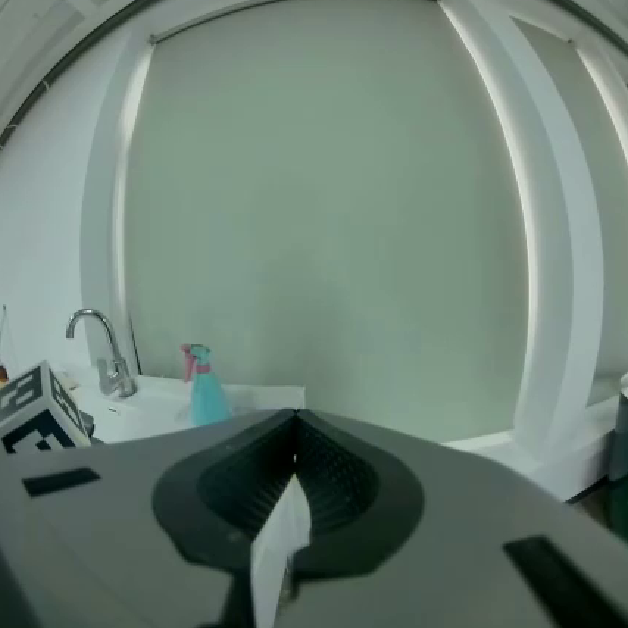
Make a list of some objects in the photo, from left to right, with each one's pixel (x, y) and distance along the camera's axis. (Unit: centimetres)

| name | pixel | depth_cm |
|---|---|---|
| silver faucet | [118, 375] | 47.0 |
| teal spray bottle | [209, 403] | 40.5 |

